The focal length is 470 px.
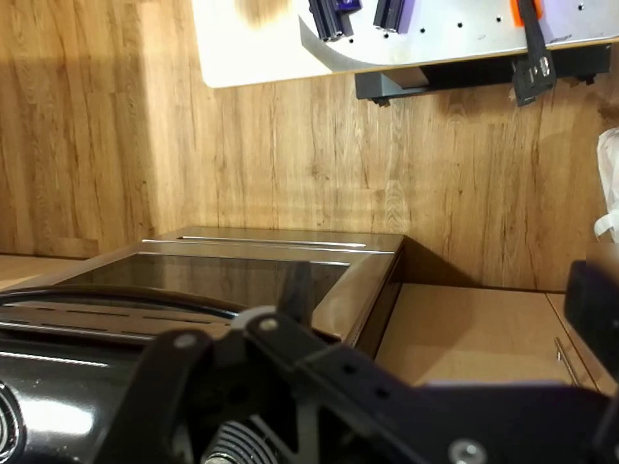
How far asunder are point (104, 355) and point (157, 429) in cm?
70.9

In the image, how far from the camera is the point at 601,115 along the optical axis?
3.993ft

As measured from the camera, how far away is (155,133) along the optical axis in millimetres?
1668

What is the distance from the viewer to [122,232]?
1796 mm

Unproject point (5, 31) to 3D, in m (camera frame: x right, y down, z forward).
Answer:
(-1.071, -0.713, 1.787)

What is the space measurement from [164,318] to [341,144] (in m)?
0.837

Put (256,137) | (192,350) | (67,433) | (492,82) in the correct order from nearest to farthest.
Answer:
(192,350)
(67,433)
(492,82)
(256,137)

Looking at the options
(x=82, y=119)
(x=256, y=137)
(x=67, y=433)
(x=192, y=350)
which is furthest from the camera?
(x=82, y=119)

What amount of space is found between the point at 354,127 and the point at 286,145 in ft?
0.755

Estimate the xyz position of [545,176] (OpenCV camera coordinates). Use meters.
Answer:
(0.677, -0.160, 1.301)

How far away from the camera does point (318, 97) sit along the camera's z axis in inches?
57.49

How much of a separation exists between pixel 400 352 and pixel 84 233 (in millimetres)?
1362

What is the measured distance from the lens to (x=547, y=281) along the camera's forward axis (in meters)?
1.359

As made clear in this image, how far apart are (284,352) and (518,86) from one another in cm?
55.1

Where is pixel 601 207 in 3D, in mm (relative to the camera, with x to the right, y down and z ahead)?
(823, -69, 1268)

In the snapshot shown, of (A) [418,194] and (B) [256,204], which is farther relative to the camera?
(B) [256,204]

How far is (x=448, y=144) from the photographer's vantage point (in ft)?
4.493

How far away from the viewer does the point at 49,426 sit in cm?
74.3

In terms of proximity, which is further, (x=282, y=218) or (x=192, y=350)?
(x=282, y=218)

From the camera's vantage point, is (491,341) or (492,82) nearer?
(491,341)

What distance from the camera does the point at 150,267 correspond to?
1257 millimetres

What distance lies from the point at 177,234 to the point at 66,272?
43.5cm

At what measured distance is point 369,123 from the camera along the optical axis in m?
1.429
